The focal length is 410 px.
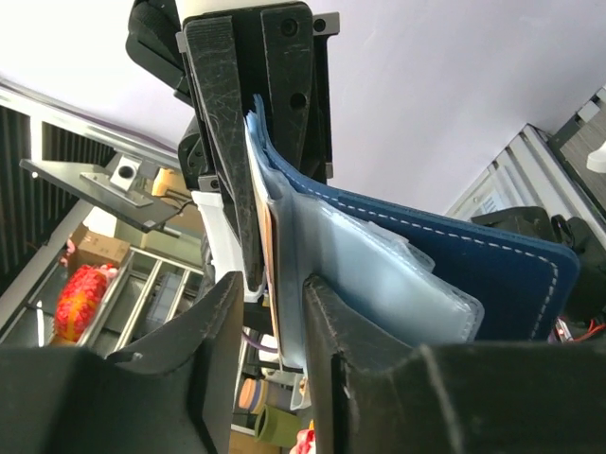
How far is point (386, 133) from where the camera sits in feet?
2.212

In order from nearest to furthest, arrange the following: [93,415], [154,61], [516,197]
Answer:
[93,415] < [154,61] < [516,197]

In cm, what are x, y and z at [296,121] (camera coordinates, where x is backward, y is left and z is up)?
(-18.6, 0.3, 4.8)

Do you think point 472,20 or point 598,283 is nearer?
point 598,283

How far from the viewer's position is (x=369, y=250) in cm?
11.9

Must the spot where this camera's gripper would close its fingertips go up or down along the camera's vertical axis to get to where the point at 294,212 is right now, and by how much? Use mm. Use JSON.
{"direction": "up", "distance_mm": 25}

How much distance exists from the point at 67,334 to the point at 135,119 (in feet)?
11.101

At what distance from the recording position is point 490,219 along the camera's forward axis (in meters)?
0.412

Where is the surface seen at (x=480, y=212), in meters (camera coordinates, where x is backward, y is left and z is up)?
(-0.676, -0.285, 0.024)

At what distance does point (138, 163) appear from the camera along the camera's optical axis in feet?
2.337

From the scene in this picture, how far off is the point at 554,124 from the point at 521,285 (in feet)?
2.084

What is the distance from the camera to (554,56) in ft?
1.907

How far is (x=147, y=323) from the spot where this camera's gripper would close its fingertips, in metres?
4.114

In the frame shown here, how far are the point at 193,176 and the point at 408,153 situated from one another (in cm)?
46.3

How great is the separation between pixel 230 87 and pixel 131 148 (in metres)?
0.586

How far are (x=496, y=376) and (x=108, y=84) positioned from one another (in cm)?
73.2

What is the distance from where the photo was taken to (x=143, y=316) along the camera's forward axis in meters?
3.896

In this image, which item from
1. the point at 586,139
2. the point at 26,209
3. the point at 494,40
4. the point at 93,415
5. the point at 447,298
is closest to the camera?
the point at 93,415

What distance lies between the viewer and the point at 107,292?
369.6 cm

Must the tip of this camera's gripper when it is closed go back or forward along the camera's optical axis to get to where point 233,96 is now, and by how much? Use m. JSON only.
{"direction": "forward", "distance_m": 0.033}

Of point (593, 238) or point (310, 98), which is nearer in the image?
point (310, 98)

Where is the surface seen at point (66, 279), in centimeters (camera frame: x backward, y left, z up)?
(-389.8, 234.1, -52.0)

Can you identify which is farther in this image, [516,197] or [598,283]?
[516,197]

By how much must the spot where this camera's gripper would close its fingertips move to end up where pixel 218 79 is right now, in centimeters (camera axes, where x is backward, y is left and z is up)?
(-3.2, 2.6, 8.5)

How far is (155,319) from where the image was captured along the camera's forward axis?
3.908 m

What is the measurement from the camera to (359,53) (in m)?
0.594

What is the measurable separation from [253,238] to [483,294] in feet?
0.327
